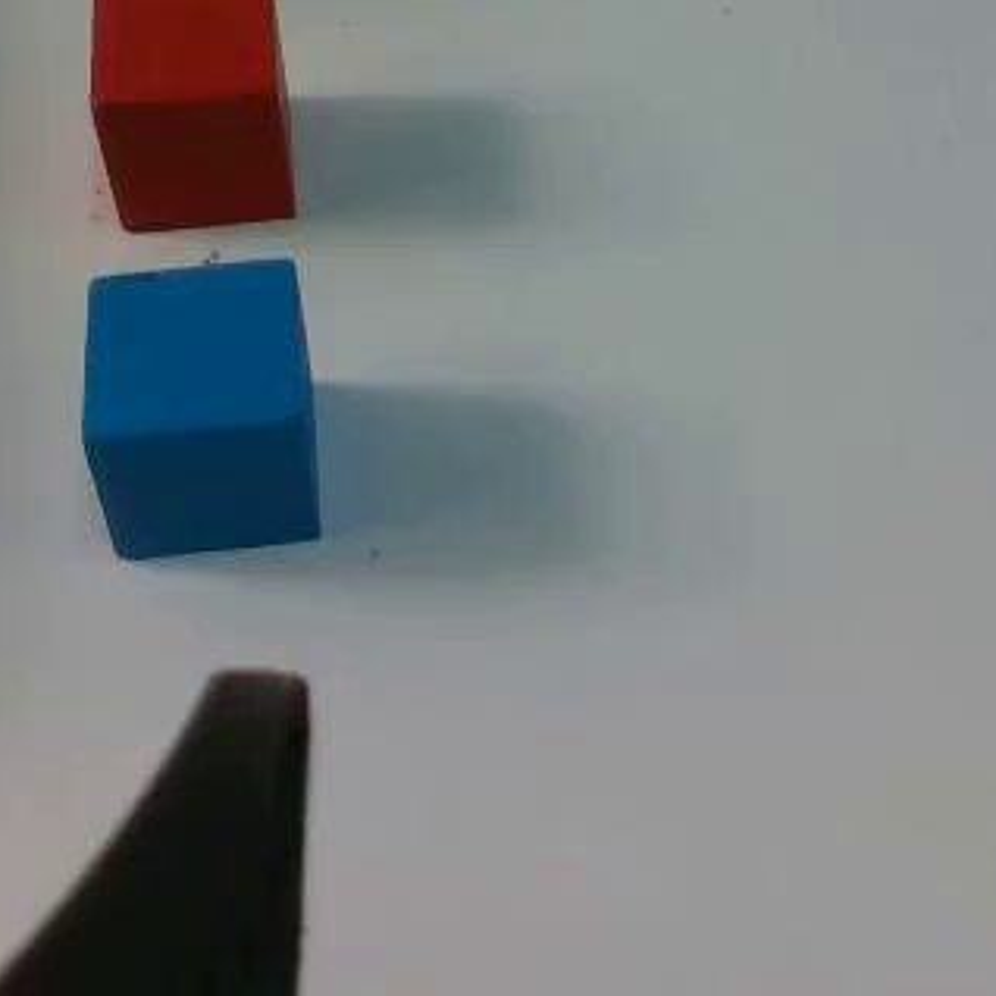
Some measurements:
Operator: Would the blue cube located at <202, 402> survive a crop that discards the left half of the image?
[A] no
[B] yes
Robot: A
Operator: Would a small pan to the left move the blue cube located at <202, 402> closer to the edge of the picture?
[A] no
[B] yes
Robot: A
